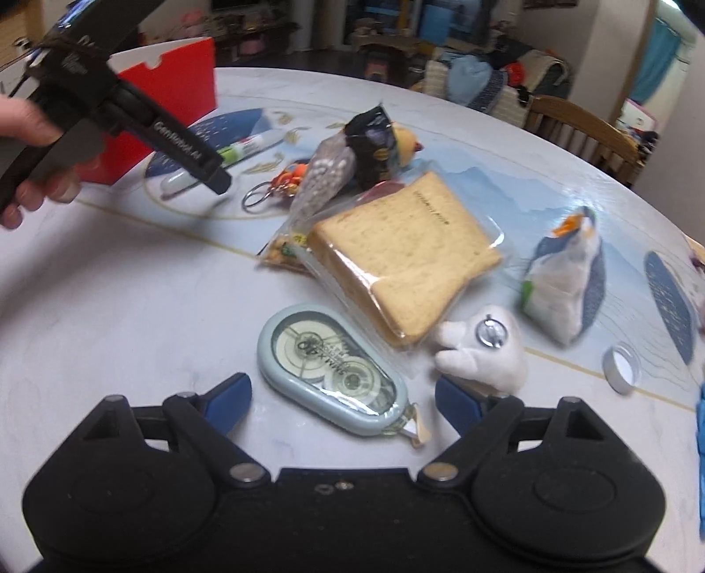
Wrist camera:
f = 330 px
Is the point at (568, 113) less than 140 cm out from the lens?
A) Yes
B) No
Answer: A
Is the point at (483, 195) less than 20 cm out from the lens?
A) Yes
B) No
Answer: B
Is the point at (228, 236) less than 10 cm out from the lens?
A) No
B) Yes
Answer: A
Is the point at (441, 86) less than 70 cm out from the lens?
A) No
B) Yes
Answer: A
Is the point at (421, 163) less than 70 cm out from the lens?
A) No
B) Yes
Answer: B
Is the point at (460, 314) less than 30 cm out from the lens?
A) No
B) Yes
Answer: B
